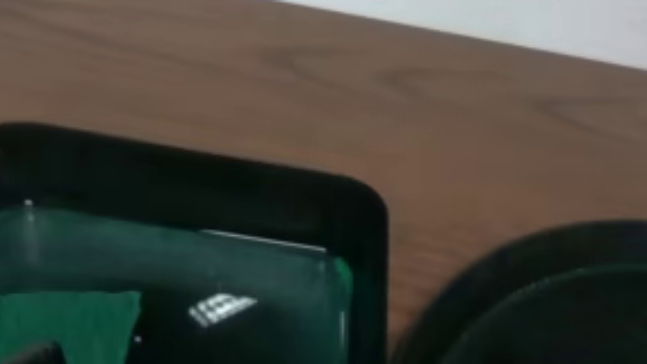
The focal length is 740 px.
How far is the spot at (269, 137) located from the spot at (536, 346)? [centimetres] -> 19.1 centimeters
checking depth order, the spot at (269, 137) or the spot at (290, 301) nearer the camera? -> The spot at (290, 301)
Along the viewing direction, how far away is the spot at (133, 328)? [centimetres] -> 27.0 centimeters
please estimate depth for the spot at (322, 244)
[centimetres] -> 35.6 centimeters
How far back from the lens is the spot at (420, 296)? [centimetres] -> 34.9 centimeters
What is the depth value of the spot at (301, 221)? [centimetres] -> 35.1 centimeters
